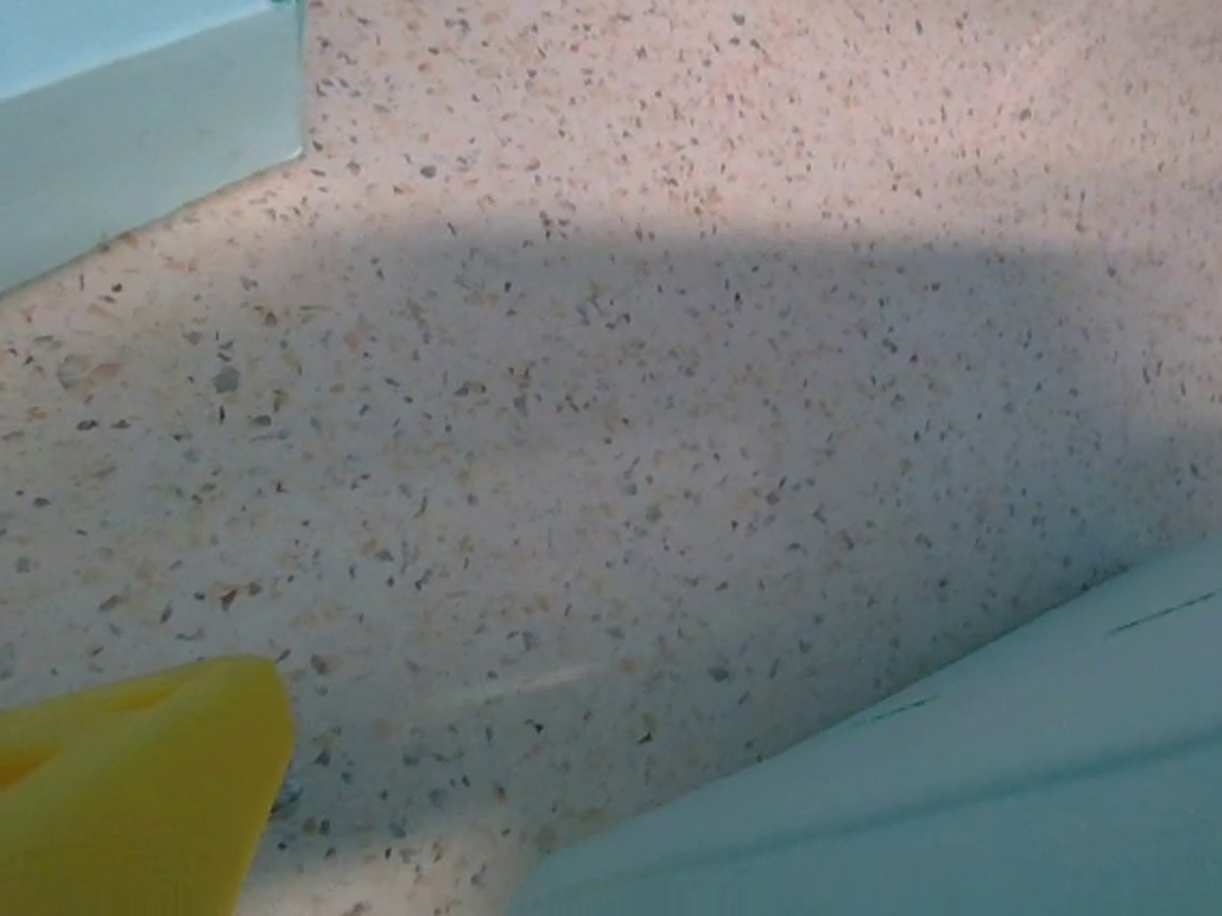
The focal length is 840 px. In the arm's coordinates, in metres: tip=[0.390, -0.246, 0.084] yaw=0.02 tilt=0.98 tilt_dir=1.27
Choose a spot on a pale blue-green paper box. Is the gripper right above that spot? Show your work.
Pale blue-green paper box: at (150, 7)
Going straight down, the gripper lands at: (533, 735)
Error right in the picture: about -0.080 m
Error up in the picture: about 0.100 m
Picture right, in the arm's axes = (cos(yaw), sin(yaw)) = (cos(0.02), sin(0.02)) = (1.000, 0.020)
Picture up, in the arm's axes = (-sin(yaw), cos(yaw)) = (-0.020, 1.000)
Move = error right * picture right + error up * picture up = -0.080 * (1.000, 0.020) + 0.100 * (-0.020, 1.000) = (-0.082, 0.098) m
Target = tip + move = (0.390, -0.246) + (-0.082, 0.098) = (0.308, -0.148) m
Distance to move = sqrt((-0.082)^2 + 0.098^2) = 0.128 m
Lined up (within 0.02 m)? 0.128 >= 0.02, so no
